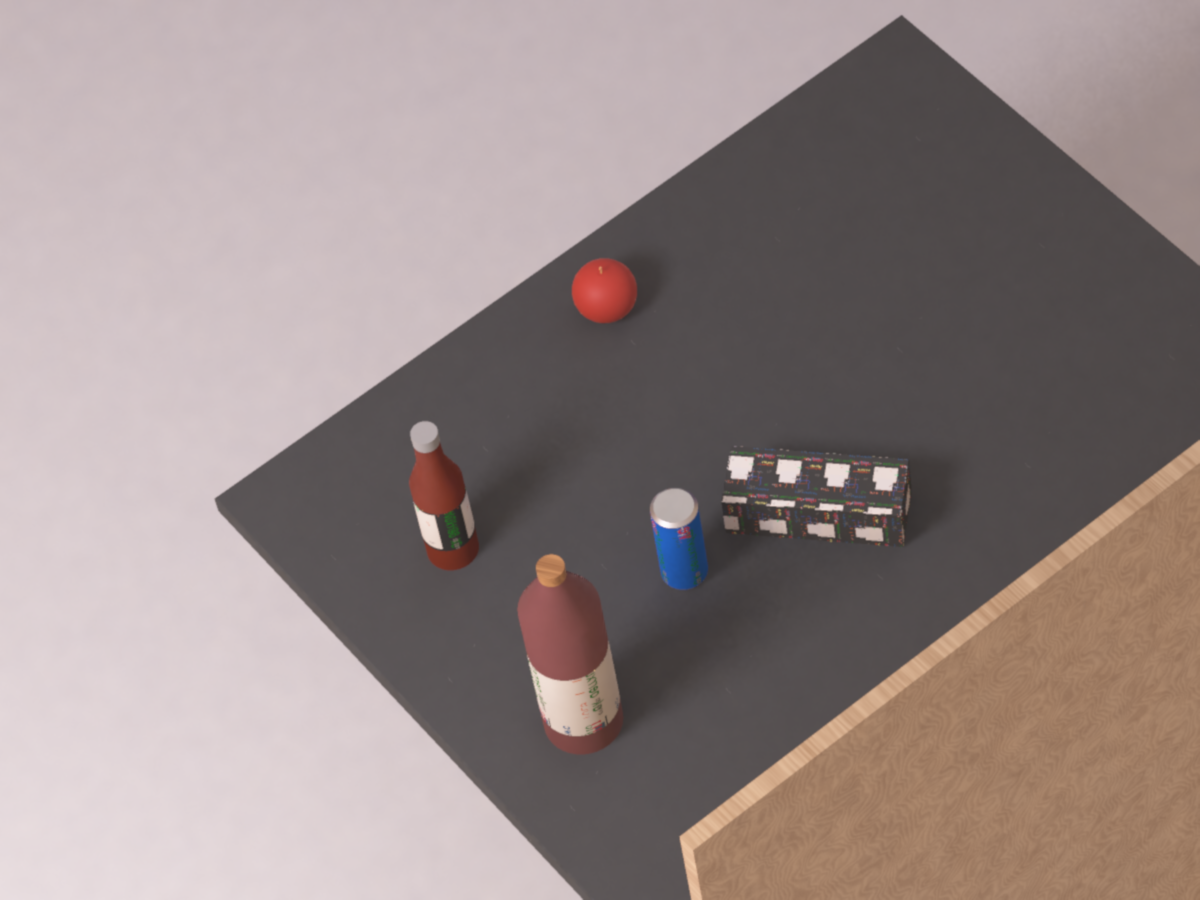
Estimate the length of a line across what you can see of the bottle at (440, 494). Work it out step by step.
Real size: about 5.7 cm
Opposite edges: (414, 501), (465, 489)
Apparent size = sqrt((465 - 414)^2 + (501 - 489)^2) = 52 px
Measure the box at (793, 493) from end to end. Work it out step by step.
Real size: about 20.8 cm
Opposite edges: (724, 488), (909, 503)
Apparent size = sqrt((909 - 724)^2 + (503 - 488)^2) = 186 px
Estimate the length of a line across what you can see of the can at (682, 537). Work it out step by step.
Real size: about 5.2 cm
Opposite edges: (656, 542), (702, 534)
Apparent size = sqrt((702 - 656)^2 + (542 - 534)^2) = 47 px
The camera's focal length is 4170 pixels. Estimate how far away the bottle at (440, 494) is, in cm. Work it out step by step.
Depth = focal length * real size / apparent size = 4170 * 5.7 / 52 = 457.1 cm
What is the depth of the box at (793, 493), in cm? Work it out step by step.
Depth = focal length * real size / apparent size = 4170 * 20.8 / 186 = 466.3 cm
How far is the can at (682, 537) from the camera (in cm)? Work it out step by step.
Depth = focal length * real size / apparent size = 4170 * 5.2 / 47 = 461.4 cm
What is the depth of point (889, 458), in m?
4.659
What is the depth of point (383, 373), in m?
5.706
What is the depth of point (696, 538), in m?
4.595
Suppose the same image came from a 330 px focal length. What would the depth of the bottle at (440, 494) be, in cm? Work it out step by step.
Depth = focal length * real size / apparent size = 330 * 5.7 / 52 = 36.2 cm
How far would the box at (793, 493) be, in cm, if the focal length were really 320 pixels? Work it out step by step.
Depth = focal length * real size / apparent size = 320 * 20.8 / 186 = 35.8 cm
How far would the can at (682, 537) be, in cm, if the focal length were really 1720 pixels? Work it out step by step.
Depth = focal length * real size / apparent size = 1720 * 5.2 / 47 = 190.3 cm
